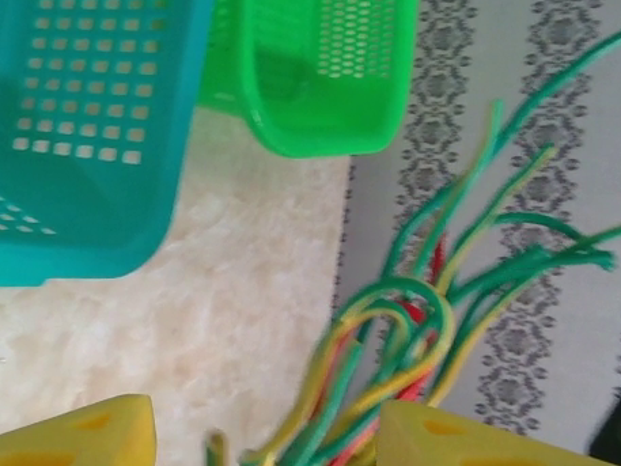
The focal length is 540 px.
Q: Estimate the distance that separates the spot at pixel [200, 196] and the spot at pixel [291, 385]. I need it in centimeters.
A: 27.6 centimeters
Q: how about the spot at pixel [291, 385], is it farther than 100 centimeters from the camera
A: No
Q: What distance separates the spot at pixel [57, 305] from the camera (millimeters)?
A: 315 millimeters
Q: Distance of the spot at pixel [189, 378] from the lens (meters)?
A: 0.440 meters
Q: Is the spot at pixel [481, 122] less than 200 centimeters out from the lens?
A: Yes
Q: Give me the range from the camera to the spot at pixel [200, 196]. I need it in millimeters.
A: 421 millimeters
